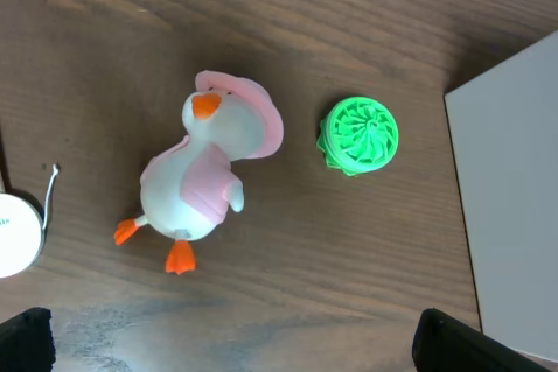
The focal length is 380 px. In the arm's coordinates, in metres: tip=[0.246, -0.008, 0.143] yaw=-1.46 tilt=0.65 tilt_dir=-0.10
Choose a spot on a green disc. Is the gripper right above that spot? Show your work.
Green disc: pixel (358, 138)
Where the gripper would land: (188, 288)
Gap right in the image ≈ 0.109 m
Gap up in the image ≈ 0.100 m
Image right, in the arm's axes = (cos(yaw), sin(yaw)) = (cos(-1.46), sin(-1.46)) = (0.111, -0.994)
Image up, in the arm's axes = (-sin(yaw), cos(yaw)) = (0.994, 0.111)
Move = gap right * image right + gap up * image up = 0.109 * (0.111, -0.994) + 0.100 * (0.994, 0.111) = (0.111, -0.097) m
Target = tip + move = (0.246, -0.008) + (0.111, -0.097) = (0.357, -0.105) m
Distance to move = sqrt(0.111^2 + (-0.097)^2) = 0.147 m
Lined up (within 0.02 m)? 0.147 >= 0.02, so no
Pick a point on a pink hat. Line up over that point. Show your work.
Pink hat: pixel (210, 78)
Where the gripper would land: (188, 288)
Gap right in the image ≈ 0.007 m
Gap up in the image ≈ 0.124 m
Image right, in the arm's axes = (cos(yaw), sin(yaw)) = (cos(-1.46), sin(-1.46)) = (0.111, -0.994)
Image up, in the arm's axes = (-sin(yaw), cos(yaw)) = (0.994, 0.111)
Move = gap right * image right + gap up * image up = 0.007 * (0.111, -0.994) + 0.124 * (0.994, 0.111) = (0.124, 0.007) m
Target = tip + move = (0.246, -0.008) + (0.124, 0.007) = (0.370, -0.001) m
Distance to move = sqrt(0.124^2 + 0.007^2) = 0.124 m
Lined up to begin with (within 0.02 m)? 0.124 >= 0.02, so no
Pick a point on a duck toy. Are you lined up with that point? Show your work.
Duck toy: pixel (190, 190)
Where the gripper would land: (188, 288)
Gap right in the image ≈ -0.003 m
Gap up in the image ≈ 0.056 m
Image right, in the arm's axes = (cos(yaw), sin(yaw)) = (cos(-1.46), sin(-1.46)) = (0.111, -0.994)
Image up, in the arm's axes = (-sin(yaw), cos(yaw)) = (0.994, 0.111)
Move = gap right * image right + gap up * image up = -0.003 * (0.111, -0.994) + 0.056 * (0.994, 0.111) = (0.055, 0.009) m
Target = tip + move = (0.246, -0.008) + (0.055, 0.009) = (0.301, 0.001) m
Distance to move = sqrt(0.055^2 + 0.009^2) = 0.056 m
Lined up (within 0.02 m)? 0.056 >= 0.02, so no
